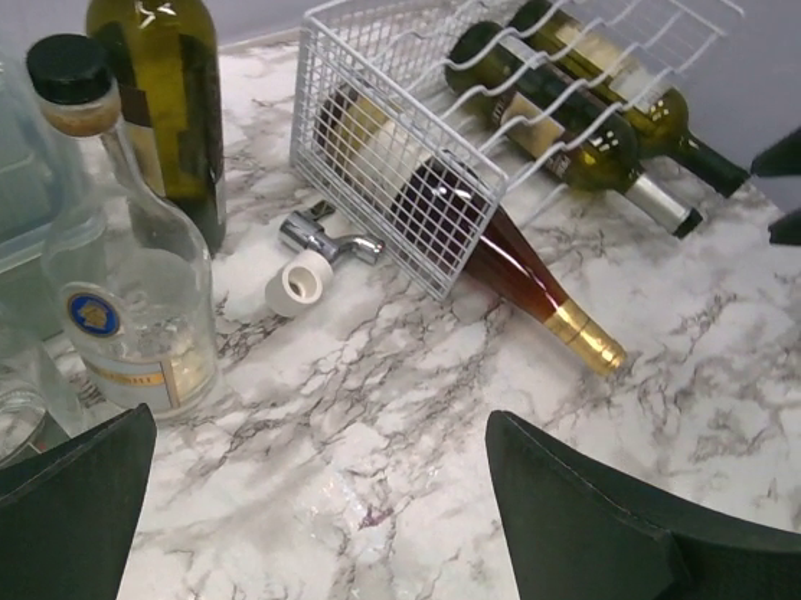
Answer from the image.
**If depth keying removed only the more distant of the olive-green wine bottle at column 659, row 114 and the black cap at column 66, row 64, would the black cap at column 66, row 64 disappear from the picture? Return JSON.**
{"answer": "no"}

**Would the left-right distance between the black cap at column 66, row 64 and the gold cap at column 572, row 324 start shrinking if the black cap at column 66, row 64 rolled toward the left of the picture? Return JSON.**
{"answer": "no"}

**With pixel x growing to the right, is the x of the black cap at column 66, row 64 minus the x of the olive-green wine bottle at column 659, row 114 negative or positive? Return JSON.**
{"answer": "negative"}

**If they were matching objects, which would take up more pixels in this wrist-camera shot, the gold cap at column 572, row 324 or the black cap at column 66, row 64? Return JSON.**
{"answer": "the black cap"}

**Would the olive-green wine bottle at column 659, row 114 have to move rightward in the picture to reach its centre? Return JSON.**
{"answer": "no"}

